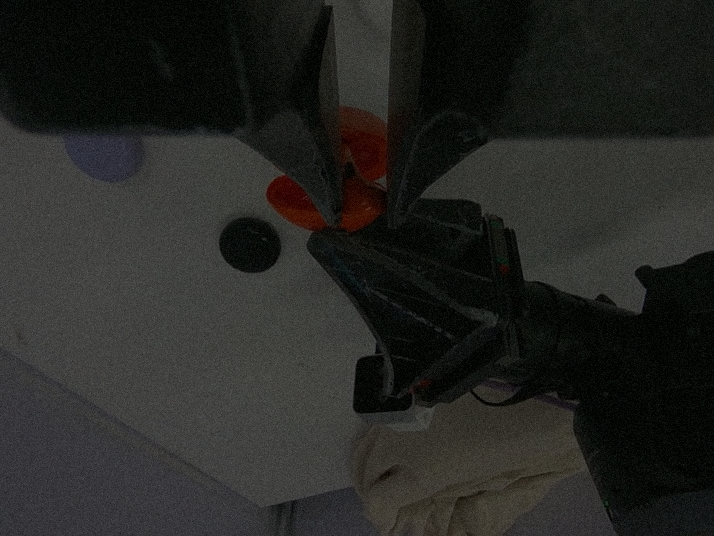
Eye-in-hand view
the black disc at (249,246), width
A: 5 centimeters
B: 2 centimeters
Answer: A
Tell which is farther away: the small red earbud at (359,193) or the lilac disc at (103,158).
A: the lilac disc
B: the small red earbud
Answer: A
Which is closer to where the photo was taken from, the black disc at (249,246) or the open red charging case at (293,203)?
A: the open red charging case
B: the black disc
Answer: A
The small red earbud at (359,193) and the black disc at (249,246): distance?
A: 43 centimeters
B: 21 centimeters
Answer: B
